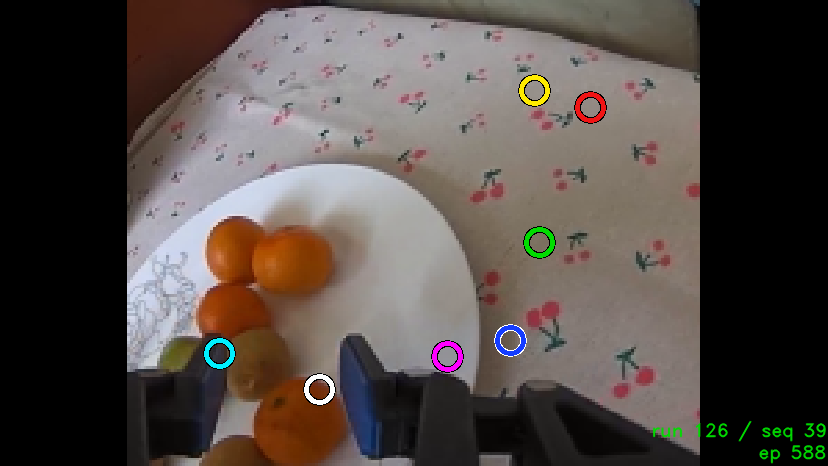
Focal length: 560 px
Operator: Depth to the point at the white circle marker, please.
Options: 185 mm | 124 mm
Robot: 185 mm
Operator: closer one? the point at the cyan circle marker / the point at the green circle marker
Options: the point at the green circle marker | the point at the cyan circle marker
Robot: the point at the cyan circle marker
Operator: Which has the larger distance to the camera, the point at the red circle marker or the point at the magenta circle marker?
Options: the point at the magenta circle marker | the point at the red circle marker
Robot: the point at the red circle marker
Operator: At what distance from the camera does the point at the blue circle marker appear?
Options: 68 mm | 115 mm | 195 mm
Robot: 195 mm
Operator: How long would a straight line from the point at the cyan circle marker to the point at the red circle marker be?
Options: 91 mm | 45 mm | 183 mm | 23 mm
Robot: 183 mm
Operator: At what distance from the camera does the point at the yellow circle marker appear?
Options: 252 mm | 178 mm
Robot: 252 mm
